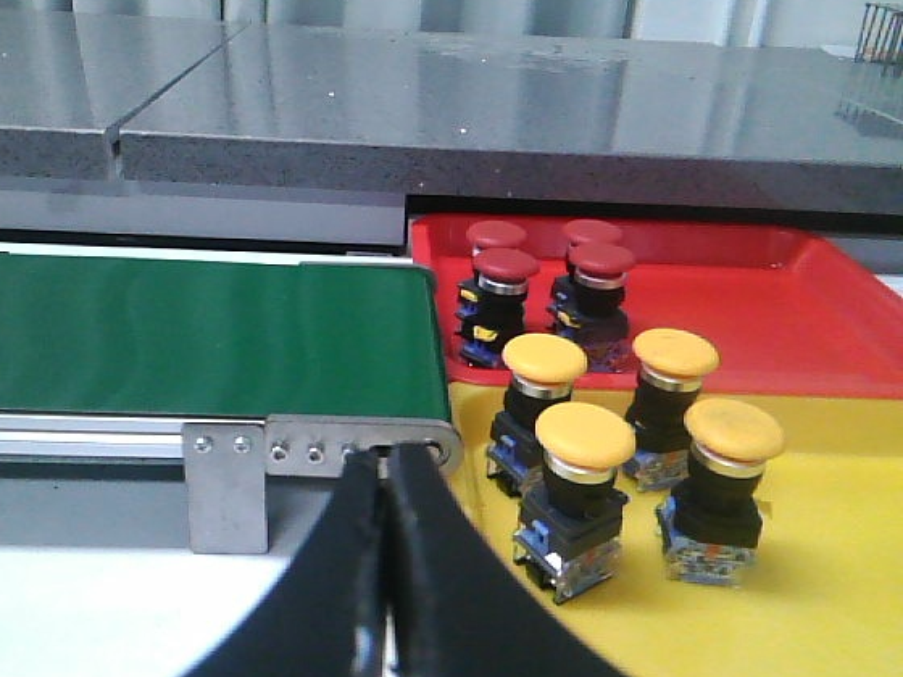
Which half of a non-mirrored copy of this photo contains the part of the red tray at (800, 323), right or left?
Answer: right
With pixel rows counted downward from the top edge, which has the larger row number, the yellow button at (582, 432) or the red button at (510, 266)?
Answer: the yellow button
